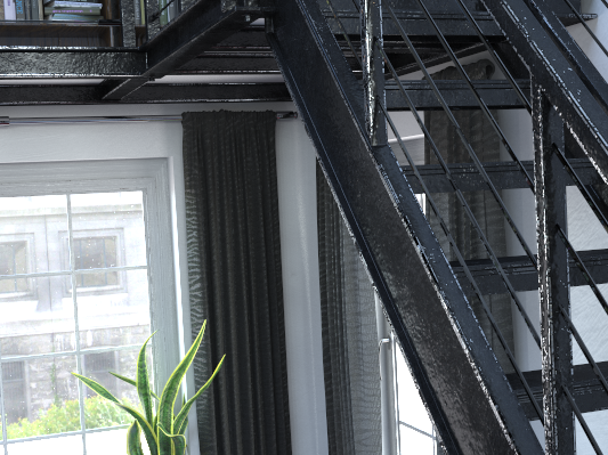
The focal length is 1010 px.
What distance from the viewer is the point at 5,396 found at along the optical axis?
4.24 meters

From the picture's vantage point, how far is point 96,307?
4359 mm

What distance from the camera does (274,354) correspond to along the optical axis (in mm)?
4362

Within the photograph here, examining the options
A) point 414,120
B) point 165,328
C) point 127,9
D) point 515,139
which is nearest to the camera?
point 515,139

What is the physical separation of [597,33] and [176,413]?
105 inches

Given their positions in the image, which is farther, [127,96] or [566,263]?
[127,96]

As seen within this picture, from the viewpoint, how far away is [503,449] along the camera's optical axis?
1.43 metres

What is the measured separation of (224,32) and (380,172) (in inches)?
36.0

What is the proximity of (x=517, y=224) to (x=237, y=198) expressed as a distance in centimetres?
160

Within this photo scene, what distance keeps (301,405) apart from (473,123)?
6.47 ft

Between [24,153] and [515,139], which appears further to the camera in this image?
[24,153]

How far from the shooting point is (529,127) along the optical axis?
9.43 feet

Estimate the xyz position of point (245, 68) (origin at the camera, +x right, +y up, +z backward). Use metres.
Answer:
(-0.20, 0.54, -3.45)

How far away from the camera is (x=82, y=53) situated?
10.7 feet

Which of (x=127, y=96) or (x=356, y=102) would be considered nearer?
(x=356, y=102)

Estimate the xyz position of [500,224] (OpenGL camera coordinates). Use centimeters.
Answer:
(58, 1, -295)

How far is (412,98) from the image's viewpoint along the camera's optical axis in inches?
80.5

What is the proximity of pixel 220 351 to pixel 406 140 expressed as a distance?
1.18 meters

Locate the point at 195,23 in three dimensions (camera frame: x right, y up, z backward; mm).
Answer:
(-285, 539, -2696)

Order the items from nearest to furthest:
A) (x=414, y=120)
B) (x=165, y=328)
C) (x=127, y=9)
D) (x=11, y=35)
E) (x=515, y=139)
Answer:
(x=515, y=139), (x=127, y=9), (x=414, y=120), (x=11, y=35), (x=165, y=328)

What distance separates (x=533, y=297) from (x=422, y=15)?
103 cm

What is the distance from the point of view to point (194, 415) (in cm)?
436

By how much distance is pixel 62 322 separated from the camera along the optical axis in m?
4.31
